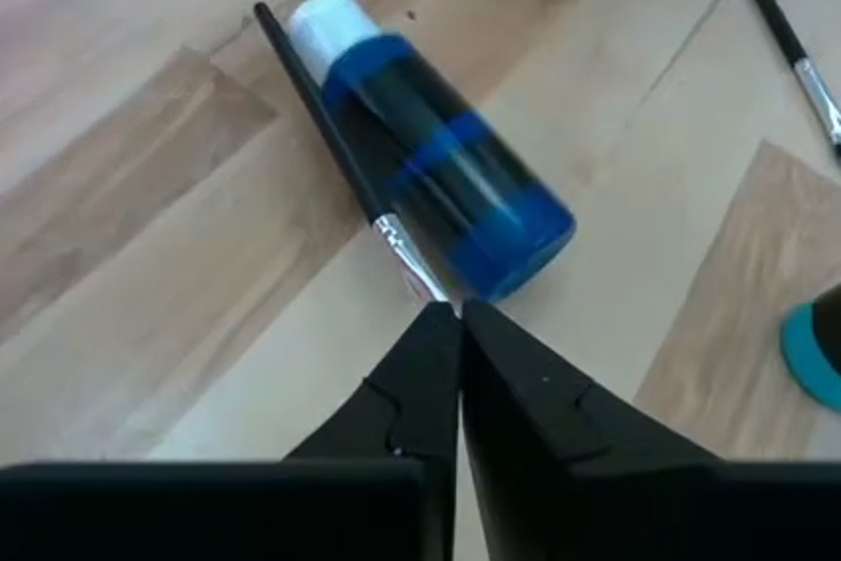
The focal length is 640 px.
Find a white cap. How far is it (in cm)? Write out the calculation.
Pixel: (328, 26)
Edge pixels: (298, 54), (357, 4)
Apparent span = √((357 - 298)² + (54 - 4)²) = 77 px
Real span ≈ 2.3 cm
Depth = focal length × real span / apparent span = 640 × 2.3 / 77 = 19.1 cm
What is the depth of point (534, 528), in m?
0.067
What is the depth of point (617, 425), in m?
0.064
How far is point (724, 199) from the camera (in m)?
0.216
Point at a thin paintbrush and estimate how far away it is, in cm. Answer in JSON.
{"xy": [375, 205], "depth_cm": 17.1}
